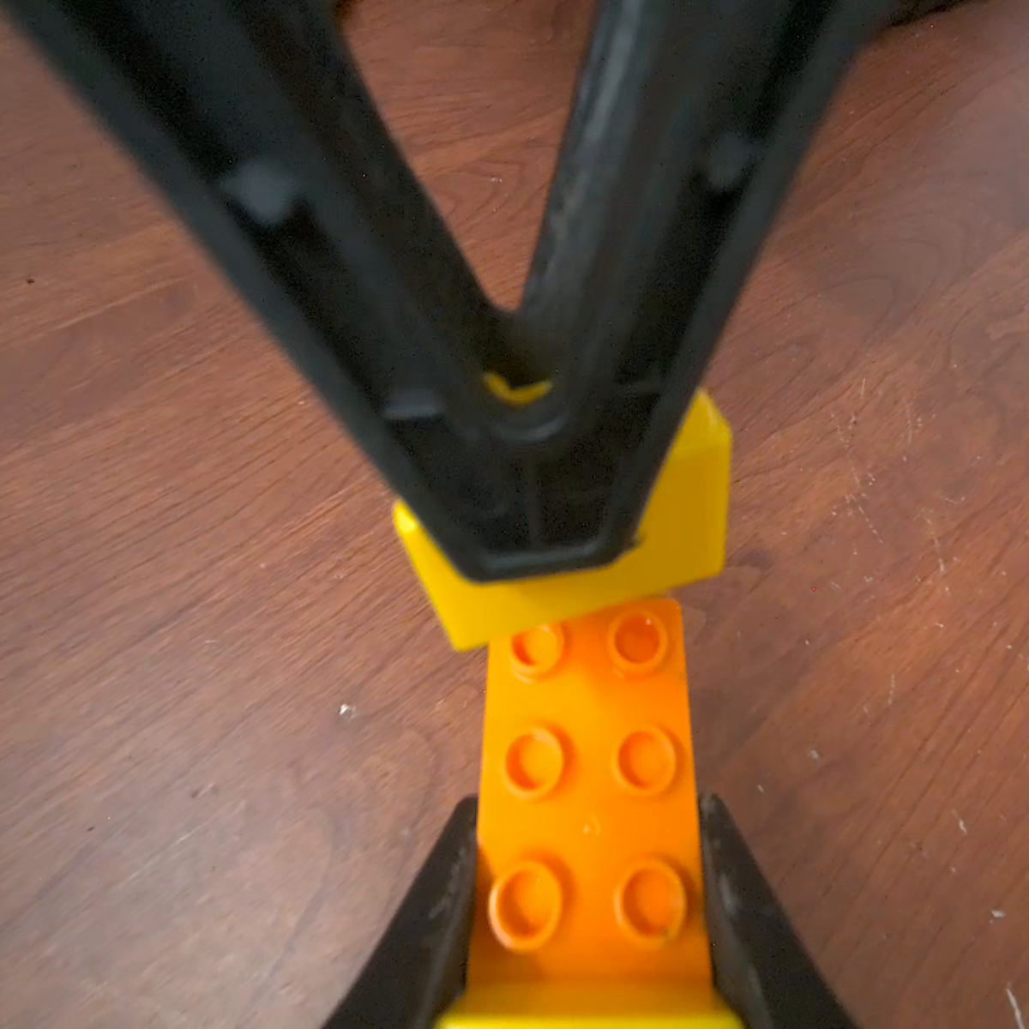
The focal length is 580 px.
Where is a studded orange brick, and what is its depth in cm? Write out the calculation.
Location: (586, 820)
Endpoints: (479, 797), (694, 791)
Span in pixels = sqrt((694 - 479)**2 + (797 - 791)**2) = 215 px
Physical span ~ 3.1 cm
Depth = focal length * physical span / span in pixels = 580 * 3.1 / 215 = 8.4 cm
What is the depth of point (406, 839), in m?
0.13
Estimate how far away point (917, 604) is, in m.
0.18
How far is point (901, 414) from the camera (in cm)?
21.3
